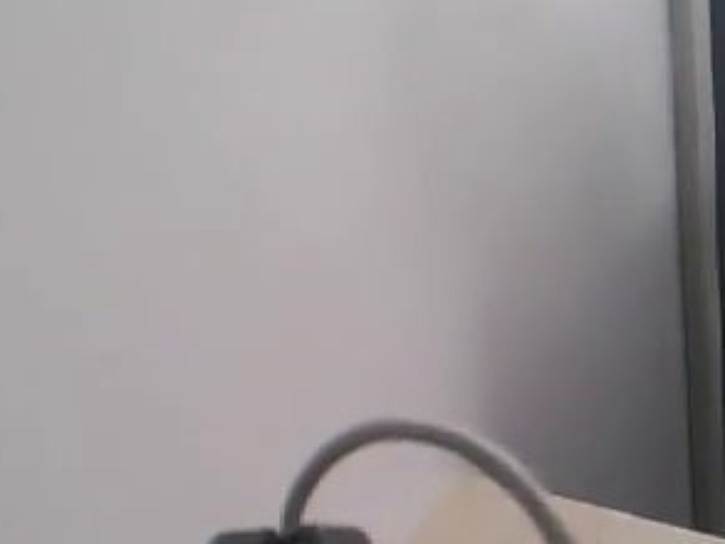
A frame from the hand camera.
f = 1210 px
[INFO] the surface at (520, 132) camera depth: 1.173 meters
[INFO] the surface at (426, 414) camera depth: 1.083 meters
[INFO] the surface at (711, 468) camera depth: 1.793 meters
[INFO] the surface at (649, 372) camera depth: 1.583 meters
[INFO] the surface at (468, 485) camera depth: 1.105 meters
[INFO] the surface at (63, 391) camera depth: 0.697 meters
